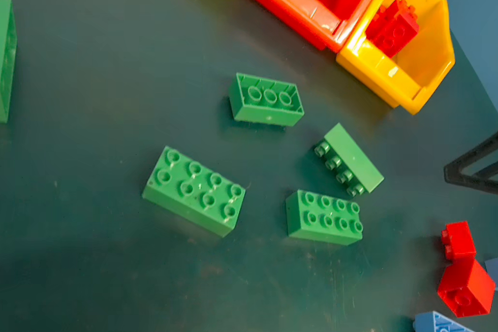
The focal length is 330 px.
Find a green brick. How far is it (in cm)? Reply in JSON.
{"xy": [187, 189], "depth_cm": 21.5}
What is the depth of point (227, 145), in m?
0.270
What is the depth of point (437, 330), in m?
0.279
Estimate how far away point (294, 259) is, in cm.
25.9
